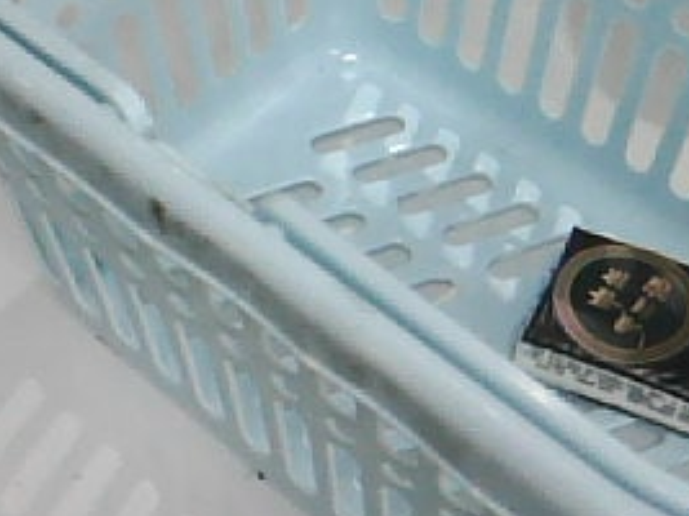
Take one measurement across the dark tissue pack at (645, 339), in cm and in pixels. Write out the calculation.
True size ≈ 5.3 cm
Opposite edges: (621, 408), (673, 262)
Size in pixels = √((673 − 621)² + (408 − 262)²) = 155 px
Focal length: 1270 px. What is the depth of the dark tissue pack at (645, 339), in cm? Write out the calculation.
Depth = focal length × true size ÷ size in pixels = 1270 × 5.3 ÷ 155 = 43.4 cm
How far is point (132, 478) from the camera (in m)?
0.415
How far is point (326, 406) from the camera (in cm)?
31.2
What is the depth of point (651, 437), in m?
0.418
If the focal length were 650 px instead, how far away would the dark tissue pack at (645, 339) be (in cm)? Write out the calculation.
Depth = focal length × true size ÷ size in pixels = 650 × 5.3 ÷ 155 = 22.2 cm
